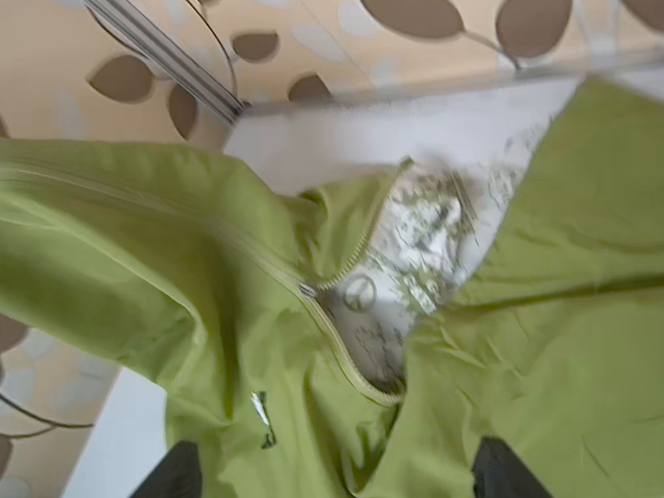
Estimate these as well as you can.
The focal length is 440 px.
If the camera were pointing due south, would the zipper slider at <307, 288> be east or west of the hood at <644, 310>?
east

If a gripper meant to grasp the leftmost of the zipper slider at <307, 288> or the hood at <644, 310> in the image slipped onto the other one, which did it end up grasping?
the hood

